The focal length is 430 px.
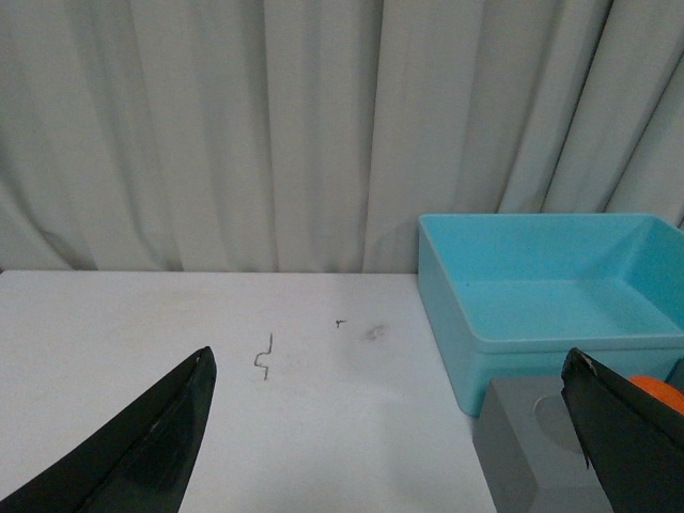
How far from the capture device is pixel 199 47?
0.424 meters

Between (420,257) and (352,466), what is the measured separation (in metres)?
0.274

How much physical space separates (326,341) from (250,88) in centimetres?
28.9

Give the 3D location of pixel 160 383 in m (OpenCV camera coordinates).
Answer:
(-0.036, 0.024, 0.084)

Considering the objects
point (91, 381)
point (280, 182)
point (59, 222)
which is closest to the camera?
point (91, 381)

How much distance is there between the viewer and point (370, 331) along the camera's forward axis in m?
0.498

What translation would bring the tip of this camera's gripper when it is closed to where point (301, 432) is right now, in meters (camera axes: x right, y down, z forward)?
(-0.045, 0.131, 0.280)

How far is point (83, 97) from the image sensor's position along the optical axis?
44.5 cm

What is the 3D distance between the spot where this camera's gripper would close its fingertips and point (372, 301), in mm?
447

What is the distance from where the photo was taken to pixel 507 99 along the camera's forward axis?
18.71 inches

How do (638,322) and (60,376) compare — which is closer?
(60,376)

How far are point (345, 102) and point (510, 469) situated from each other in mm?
377

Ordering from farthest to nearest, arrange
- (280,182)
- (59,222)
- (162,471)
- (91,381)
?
(59,222), (280,182), (91,381), (162,471)

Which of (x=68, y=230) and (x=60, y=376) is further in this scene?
(x=68, y=230)

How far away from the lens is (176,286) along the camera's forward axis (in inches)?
22.41

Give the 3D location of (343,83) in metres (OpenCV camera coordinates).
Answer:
(0.002, -0.190, 0.451)

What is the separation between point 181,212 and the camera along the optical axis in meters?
0.529

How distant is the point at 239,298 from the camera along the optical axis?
1.796 ft

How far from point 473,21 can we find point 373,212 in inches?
9.04

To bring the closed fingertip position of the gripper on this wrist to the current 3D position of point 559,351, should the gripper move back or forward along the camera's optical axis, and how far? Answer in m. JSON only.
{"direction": "forward", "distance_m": 0.241}

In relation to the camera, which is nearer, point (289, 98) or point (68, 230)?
point (289, 98)

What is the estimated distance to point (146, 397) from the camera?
0.262ft

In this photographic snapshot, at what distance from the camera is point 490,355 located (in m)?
0.346

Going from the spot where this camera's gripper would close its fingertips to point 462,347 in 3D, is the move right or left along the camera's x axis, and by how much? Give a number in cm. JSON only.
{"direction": "right", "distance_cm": 10.0}

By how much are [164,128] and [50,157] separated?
150 mm

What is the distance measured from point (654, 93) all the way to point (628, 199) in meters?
0.131

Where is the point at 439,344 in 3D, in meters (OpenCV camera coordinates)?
(0.107, 0.090, 0.467)
